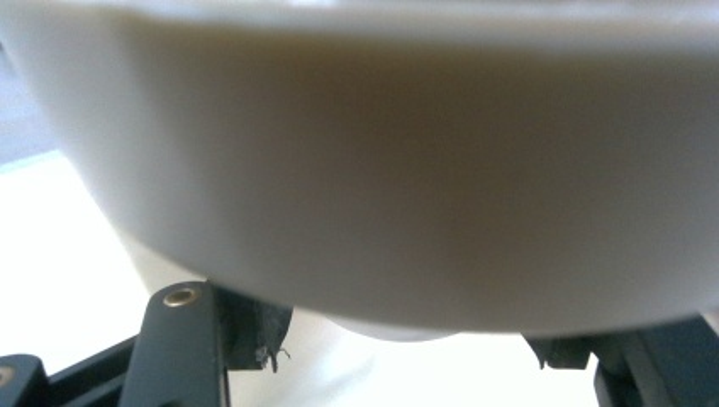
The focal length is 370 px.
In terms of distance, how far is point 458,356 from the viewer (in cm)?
20.1

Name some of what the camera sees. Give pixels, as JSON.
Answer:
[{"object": "white bowl", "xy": [407, 185]}]

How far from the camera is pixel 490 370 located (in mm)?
196

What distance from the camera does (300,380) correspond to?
0.194 metres

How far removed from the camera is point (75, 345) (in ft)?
0.733
